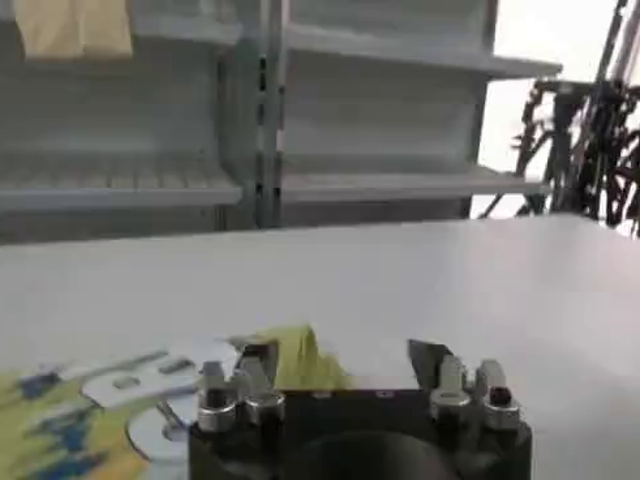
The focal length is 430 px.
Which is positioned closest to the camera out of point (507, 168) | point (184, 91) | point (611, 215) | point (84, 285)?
point (84, 285)

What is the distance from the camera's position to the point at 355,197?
1.171m

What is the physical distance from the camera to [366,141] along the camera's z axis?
1541 mm

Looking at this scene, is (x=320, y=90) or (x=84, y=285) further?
(x=320, y=90)

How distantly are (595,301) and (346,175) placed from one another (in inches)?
33.95

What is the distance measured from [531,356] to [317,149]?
120.1cm

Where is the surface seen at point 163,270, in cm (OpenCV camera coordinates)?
(-17.1, 3.3, 46.9)

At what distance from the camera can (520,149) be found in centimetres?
175.7

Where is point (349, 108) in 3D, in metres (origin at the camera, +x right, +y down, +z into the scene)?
(0.102, -0.447, 1.475)

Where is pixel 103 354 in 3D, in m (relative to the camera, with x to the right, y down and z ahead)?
(-0.167, 0.088, 0.329)

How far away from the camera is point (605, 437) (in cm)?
29.6

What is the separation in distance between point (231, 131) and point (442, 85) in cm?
84.7

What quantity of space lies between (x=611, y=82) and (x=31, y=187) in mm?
1883

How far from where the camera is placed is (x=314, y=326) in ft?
1.287

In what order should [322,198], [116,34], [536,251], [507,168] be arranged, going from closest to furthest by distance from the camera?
[536,251], [116,34], [322,198], [507,168]

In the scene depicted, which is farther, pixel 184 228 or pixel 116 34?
pixel 184 228

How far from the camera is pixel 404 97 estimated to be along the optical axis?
153.3 cm

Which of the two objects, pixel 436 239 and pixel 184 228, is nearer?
pixel 436 239

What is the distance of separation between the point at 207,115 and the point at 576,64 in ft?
5.160

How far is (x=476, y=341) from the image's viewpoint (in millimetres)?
394

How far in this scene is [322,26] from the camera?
1379 millimetres

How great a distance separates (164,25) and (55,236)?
718 mm

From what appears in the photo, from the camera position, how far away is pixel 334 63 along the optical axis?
1.404 meters
